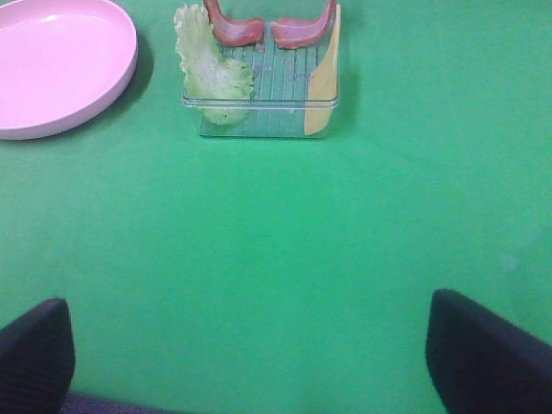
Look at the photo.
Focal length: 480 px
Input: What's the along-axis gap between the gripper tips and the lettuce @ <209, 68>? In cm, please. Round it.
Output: 37 cm.
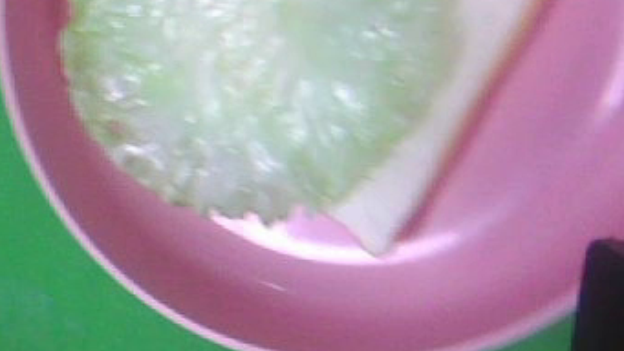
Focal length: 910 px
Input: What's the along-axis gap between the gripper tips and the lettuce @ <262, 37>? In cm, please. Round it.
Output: 14 cm.
